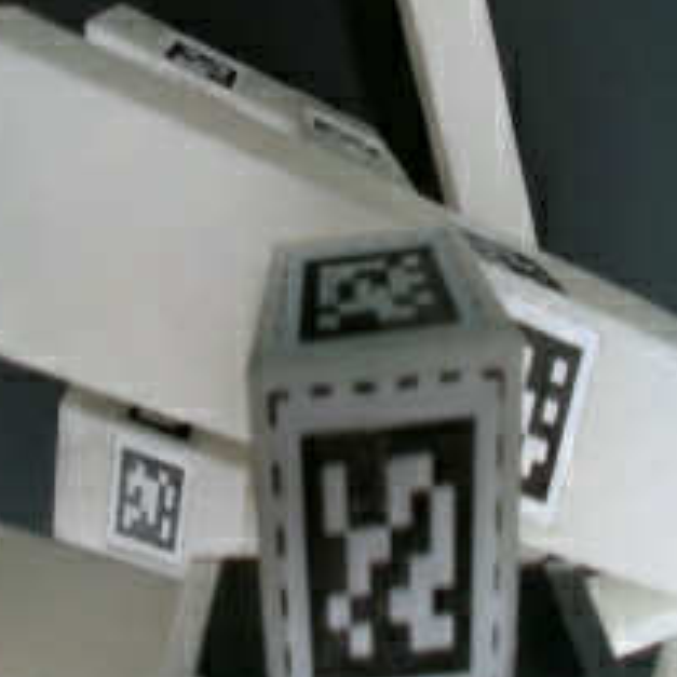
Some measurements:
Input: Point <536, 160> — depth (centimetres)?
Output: 19.0 centimetres
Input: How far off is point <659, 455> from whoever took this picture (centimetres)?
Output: 10.9 centimetres
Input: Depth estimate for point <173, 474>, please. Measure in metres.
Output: 0.125 metres
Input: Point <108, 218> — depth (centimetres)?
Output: 9.6 centimetres
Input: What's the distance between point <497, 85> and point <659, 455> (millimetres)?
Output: 75 millimetres
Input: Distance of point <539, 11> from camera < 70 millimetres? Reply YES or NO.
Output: NO
